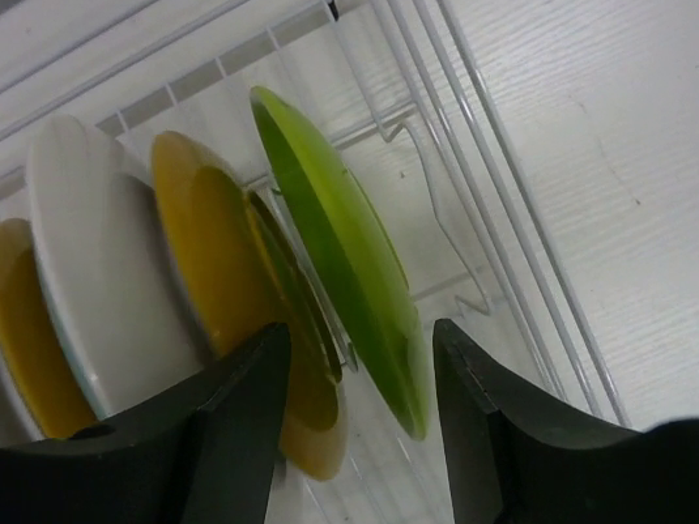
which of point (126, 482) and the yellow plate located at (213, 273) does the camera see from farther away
the yellow plate located at (213, 273)
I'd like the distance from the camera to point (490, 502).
7.1 cm
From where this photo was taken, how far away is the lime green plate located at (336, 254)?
16.1 cm
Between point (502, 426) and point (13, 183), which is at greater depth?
point (13, 183)
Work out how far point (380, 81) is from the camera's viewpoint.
26.7 cm
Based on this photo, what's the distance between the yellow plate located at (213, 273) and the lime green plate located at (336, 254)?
3.8 cm
